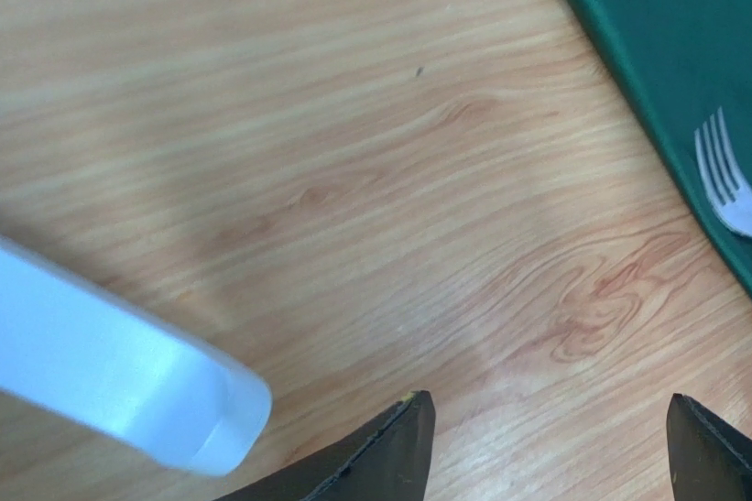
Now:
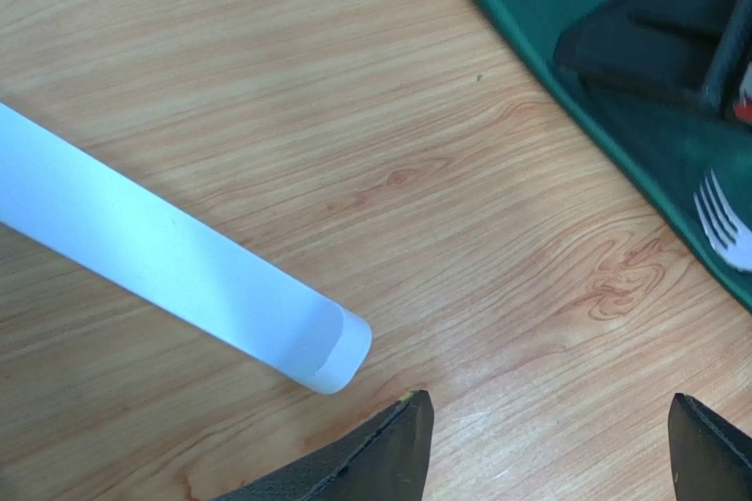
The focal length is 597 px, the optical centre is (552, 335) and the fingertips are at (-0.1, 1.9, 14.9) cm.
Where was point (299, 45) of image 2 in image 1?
[183, 26]
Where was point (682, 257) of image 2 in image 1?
[662, 285]
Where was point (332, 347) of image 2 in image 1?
[214, 423]
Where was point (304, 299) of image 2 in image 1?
[180, 360]
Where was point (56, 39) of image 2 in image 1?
out of view
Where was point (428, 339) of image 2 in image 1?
[353, 392]
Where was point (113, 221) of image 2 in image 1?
out of view
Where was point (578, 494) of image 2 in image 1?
out of view
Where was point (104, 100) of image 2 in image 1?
out of view
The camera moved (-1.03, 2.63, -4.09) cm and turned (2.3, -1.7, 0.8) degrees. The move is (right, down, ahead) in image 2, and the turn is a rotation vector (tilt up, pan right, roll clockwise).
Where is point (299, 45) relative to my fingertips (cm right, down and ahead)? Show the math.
Same point in image 1: (183, 26)
Lens distortion: small
With the camera's turn undone = (183, 26) rotated by (-2.3, 1.7, -0.8) degrees = (210, 66)
Disparity in x = 210 − 299 = -89 px
Pixels from centre = 210 − 552 = -342 px
Depth = (focal length × move right − pixels from centre × move ahead) / disparity = (597 × (-1.03) − (-342) × (-4.09)) / (-89) = (-614.91 − 1398.78) / (-89) = -2013.69 / (-89) = 22.6 cm
Right of the camera ≈ -9.7 cm
Down from the camera ≈ -11.2 cm
From the fingertips = (right, down, depth) − fingertips = (-9.7, -11.2, 22.6) − (-0.1, 1.9, 14.9) = (-9.6, -13.1, 7.7) cm
Is that point where the fingertips would close? no
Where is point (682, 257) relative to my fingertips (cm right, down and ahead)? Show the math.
Same point in image 1: (662, 285)
Lens distortion: small
With the camera's turn undone = (662, 285) rotated by (-2.3, 1.7, -0.8) degrees = (680, 307)
Disparity in y = 307 − 257 = 50 px
Pixels from centre = 307 − 335 = -28 px
Depth = (focal length × move down − pixels from centre × move ahead) / disparity = (597 × 2.63 − (-28) × (-4.09)) / 50 = (1570.11 − 114.52) / 50 = 1455.59 / 50 = 29.1 cm
Right of the camera = (x − centre x) × depth / focal length = (682 − 552) × 29.1 / 597 = 6.3 cm
Down from the camera = (y − centre y) × depth / focal length = (257 − 335) × 29.1 / 597 = -3.8 cm
From the fingertips = (right, down, depth) − fingertips = (6.3, -3.8, 29.1) − (-0.1, 1.9, 14.9) = (6.4, -5.7, 14.2) cm
Is that point where the fingertips would close? no
